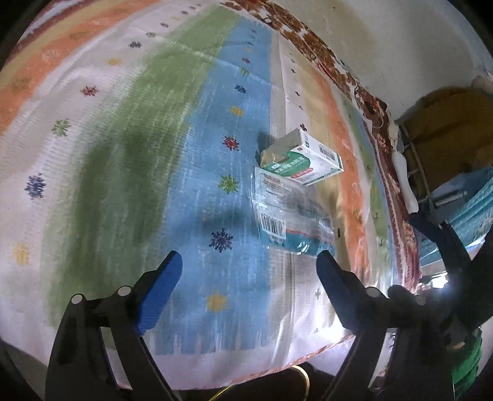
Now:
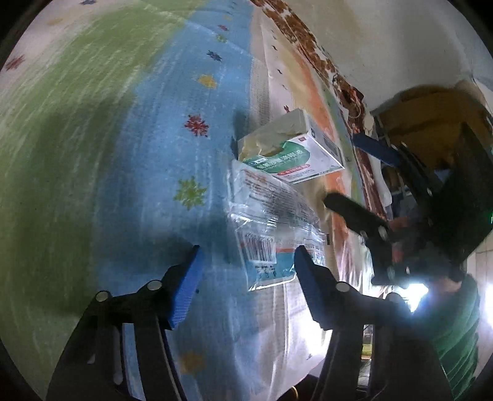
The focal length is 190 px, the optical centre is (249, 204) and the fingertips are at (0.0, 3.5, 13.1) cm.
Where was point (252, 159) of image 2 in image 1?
[270, 165]
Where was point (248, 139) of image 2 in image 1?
[266, 151]
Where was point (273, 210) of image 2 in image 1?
[285, 202]
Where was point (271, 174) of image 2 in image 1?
[285, 177]
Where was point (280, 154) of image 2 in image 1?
[288, 161]
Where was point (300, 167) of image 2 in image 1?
[306, 171]
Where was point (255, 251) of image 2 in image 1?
[268, 225]
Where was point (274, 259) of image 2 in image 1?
[284, 236]
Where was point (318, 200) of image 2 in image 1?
[331, 201]
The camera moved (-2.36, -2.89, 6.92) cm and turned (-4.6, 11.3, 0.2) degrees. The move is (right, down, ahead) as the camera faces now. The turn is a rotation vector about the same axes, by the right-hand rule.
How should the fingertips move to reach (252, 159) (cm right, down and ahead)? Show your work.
Same point in image 1: (270, 165)
Lens distortion: small
Corrected for the turn = (270, 165) rotated by (4.6, -11.3, -0.2) degrees = (232, 149)
Disparity in x = 232 - 252 = -20 px
Pixels from centre = 232 - 249 = -17 px
Depth = (focal length * move right - pixels from centre * move ahead) / disparity = (190 * (-2.36) - (-17) * 6.92) / (-20) = (-448.4 - (-117.64)) / (-20) = -330.76 / (-20) = 16.5 cm
Right of the camera = (x - centre x) * depth / focal length = (252 - 249) * 16.5 / 190 = 0.3 cm
Down from the camera = (y - centre y) * depth / focal length = (159 - 204) * 16.5 / 190 = -3.9 cm
Offset = (right, down, depth) - fingertips = (0.3, -3.9, 16.5) - (0.0, 3.5, 13.1) = (0.3, -7.4, 3.4) cm
Is that point where the fingertips would close? no
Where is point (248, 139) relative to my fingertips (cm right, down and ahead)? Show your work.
Same point in image 1: (266, 151)
Lens distortion: small
Corrected for the turn = (266, 151) rotated by (4.6, -11.3, -0.2) degrees = (228, 134)
Disparity in x = 228 - 248 = -20 px
Pixels from centre = 228 - 249 = -21 px
Depth = (focal length * move right - pixels from centre * move ahead) / disparity = (190 * (-2.36) - (-21) * 6.92) / (-20) = (-448.4 - (-145.32)) / (-20) = -303.08 / (-20) = 15.2 cm
Right of the camera = (x - centre x) * depth / focal length = (248 - 249) * 15.2 / 190 = -0.1 cm
Down from the camera = (y - centre y) * depth / focal length = (139 - 204) * 15.2 / 190 = -5.2 cm
Offset = (right, down, depth) - fingertips = (-0.1, -5.2, 15.2) - (0.0, 3.5, 13.1) = (-0.1, -8.7, 2.1) cm
Is that point where the fingertips would close? no
